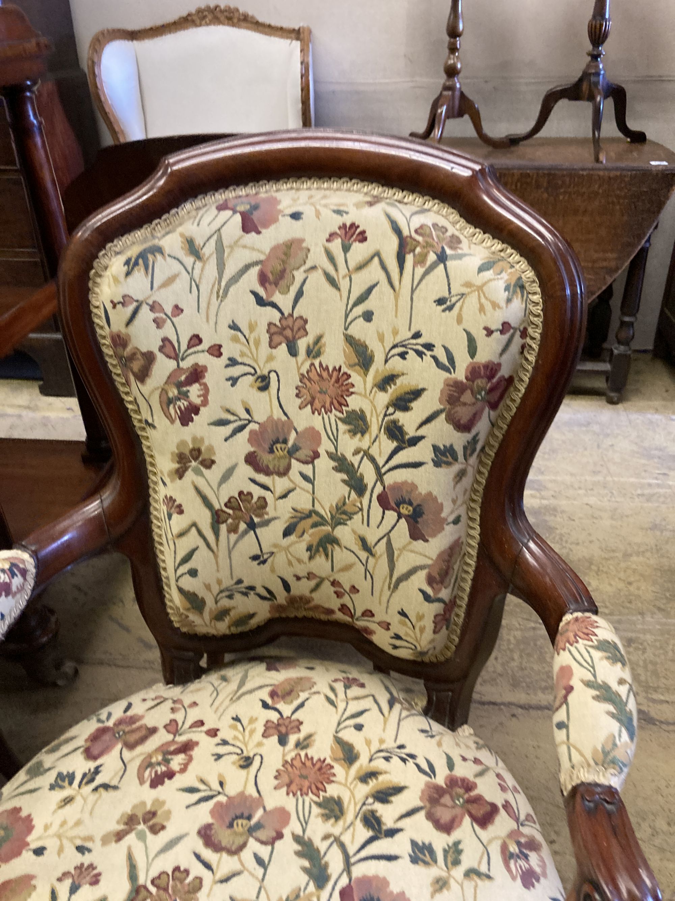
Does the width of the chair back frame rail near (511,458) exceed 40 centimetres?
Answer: yes
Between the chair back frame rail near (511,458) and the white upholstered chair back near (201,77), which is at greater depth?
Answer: the white upholstered chair back
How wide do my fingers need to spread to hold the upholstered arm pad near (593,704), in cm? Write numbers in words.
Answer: six centimetres
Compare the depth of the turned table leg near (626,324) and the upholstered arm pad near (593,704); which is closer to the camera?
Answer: the upholstered arm pad
